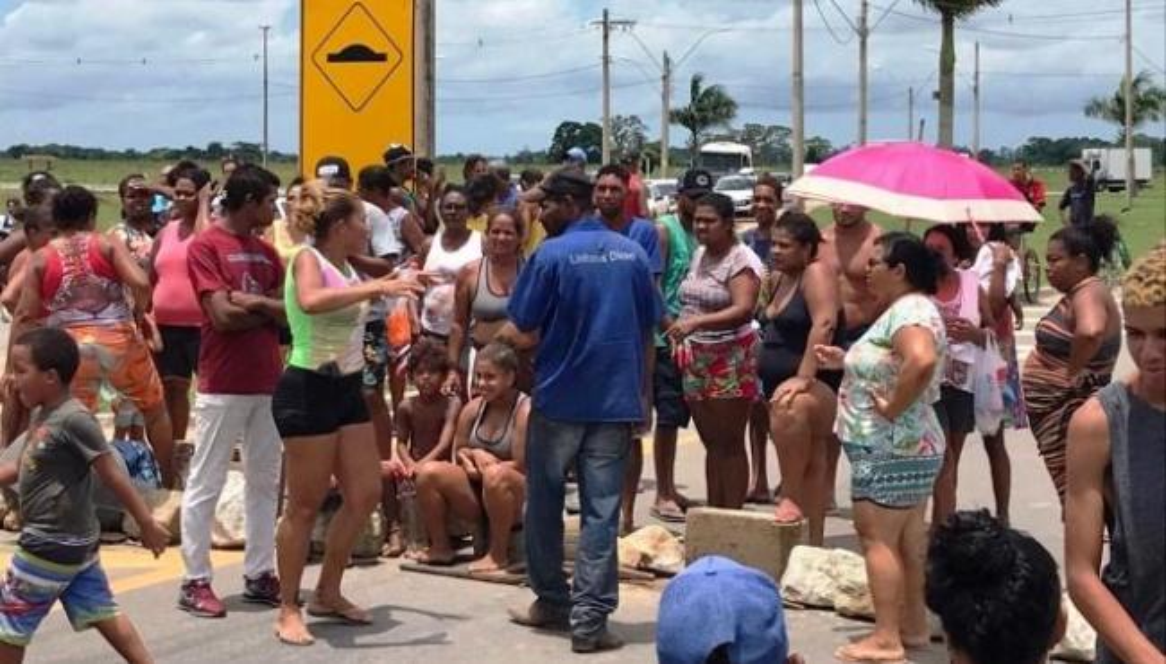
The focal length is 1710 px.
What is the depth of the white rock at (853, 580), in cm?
714.8
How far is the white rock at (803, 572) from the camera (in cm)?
727.0
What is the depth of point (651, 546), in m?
7.918
